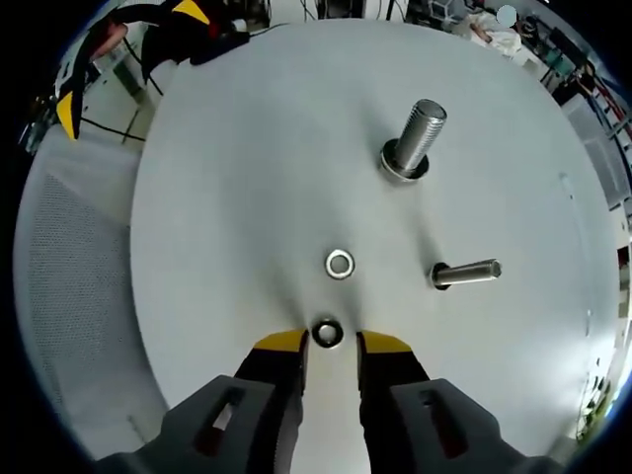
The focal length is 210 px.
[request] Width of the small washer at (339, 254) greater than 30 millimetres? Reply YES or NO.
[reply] NO.
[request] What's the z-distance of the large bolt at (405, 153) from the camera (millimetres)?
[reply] Around 116 millimetres.
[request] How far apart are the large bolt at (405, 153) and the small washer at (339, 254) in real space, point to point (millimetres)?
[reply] Around 77 millimetres.
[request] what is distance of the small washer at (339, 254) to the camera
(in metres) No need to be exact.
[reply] Around 0.13 metres.
